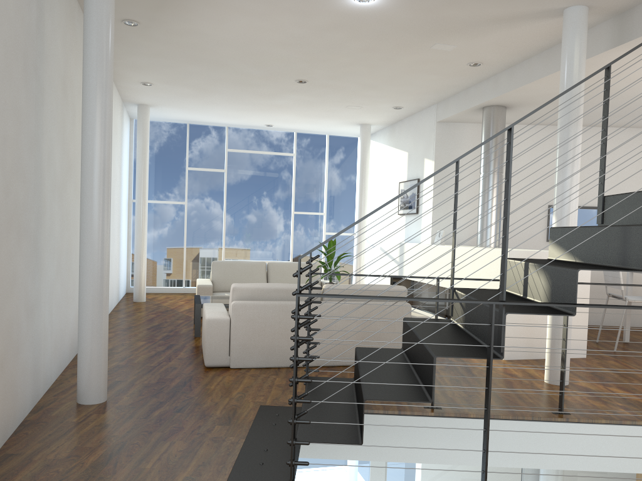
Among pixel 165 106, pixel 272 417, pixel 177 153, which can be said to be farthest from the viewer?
pixel 177 153

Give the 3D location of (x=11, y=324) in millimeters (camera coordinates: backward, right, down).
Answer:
(-2384, -1327, 297)

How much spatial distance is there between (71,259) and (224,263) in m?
2.74

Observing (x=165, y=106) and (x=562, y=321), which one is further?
(x=165, y=106)

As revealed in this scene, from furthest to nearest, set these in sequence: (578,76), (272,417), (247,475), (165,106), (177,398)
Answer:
(165,106) > (578,76) > (177,398) > (272,417) > (247,475)

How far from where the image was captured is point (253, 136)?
812 centimetres

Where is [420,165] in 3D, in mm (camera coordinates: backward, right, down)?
(-6535, 1168, -1059)

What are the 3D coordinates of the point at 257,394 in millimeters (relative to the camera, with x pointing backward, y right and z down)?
(-3147, -357, 789)

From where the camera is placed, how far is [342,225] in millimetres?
8528

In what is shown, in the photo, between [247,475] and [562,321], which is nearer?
[247,475]

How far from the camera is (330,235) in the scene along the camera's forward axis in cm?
849

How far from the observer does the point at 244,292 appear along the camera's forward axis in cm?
376

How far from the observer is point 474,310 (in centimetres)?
242

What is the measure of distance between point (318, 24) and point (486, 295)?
2.42 m

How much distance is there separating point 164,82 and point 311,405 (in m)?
4.34

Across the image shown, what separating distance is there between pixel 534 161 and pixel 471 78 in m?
1.52

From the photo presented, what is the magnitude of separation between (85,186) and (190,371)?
1.40 metres

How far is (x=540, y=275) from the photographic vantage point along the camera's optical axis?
2.32m

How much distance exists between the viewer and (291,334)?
3774 mm

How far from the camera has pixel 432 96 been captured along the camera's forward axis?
587 cm

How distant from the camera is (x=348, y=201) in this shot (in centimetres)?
854

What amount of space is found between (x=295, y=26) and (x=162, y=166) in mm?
4354

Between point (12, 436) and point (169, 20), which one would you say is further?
point (169, 20)
